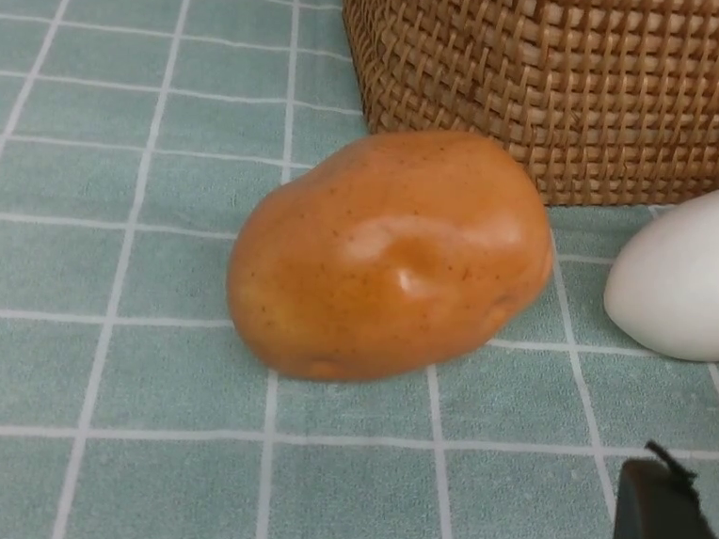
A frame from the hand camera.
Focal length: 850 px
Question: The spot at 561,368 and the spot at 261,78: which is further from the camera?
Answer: The spot at 261,78

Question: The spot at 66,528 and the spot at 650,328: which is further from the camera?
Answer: The spot at 650,328

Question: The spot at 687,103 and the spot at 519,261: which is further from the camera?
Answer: The spot at 687,103

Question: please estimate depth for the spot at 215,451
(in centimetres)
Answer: Around 22.9 centimeters

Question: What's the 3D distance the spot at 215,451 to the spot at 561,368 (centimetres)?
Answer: Around 11.2 centimeters

